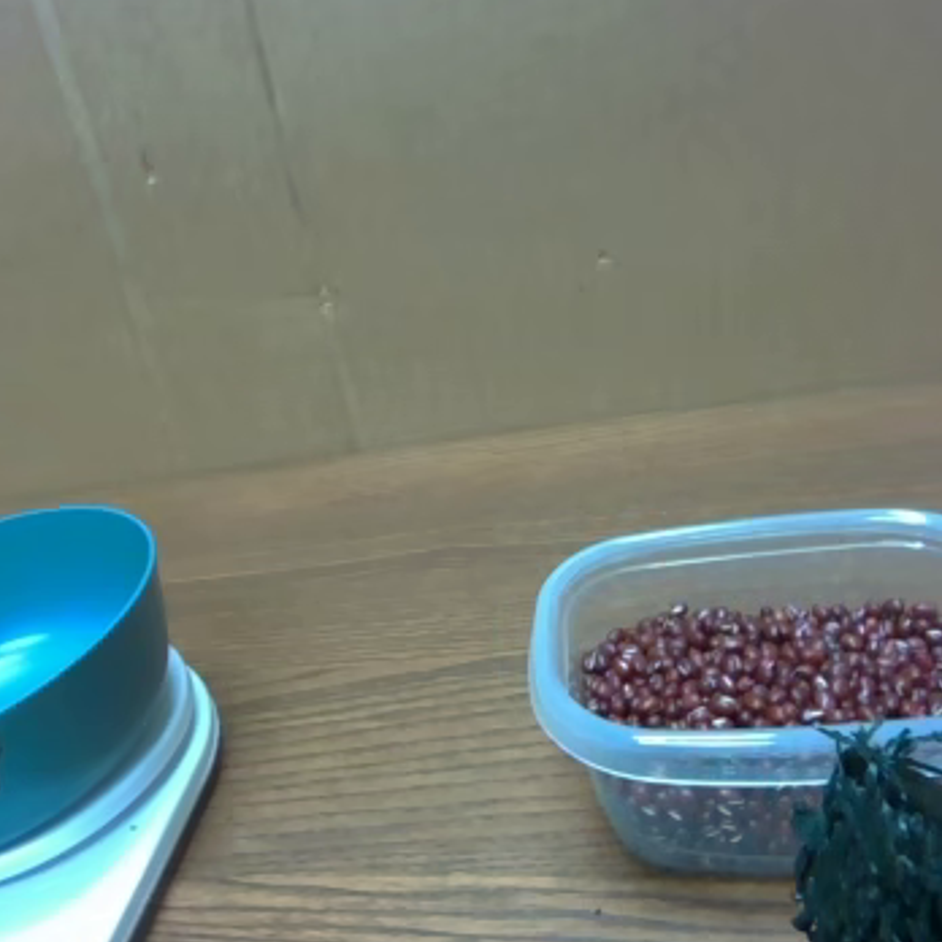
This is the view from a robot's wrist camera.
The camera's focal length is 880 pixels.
I'm trying to aim at the scale at (x=55, y=897) — tell me the sideways and up/down shift. Report lengths in mm. Reply in plain English.
The move is 121 millimeters to the left and 190 millimeters down.

Robot, how far forward along the gripper's pointing direction is the scale at (x=55, y=897) from your fingertips, in mm? Reply in plain English.
143 millimeters from the fingertips.

